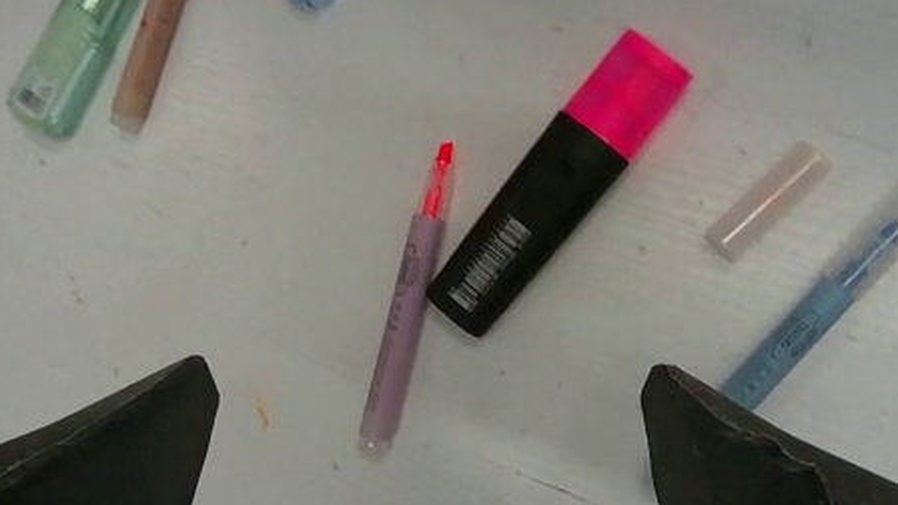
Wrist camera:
(1) What's the biggest dimension of the pink-capped highlighter seen at (612, 115)? A rough figure will do.
Solution: 0.10 meters
(2) What's the distance to the purple pen from the camera position? A rough figure will do.
Solution: 0.26 meters
(3) I want to know how far the pink-capped highlighter seen at (612, 115) is from the camera. A rough figure will do.
Solution: 0.24 meters
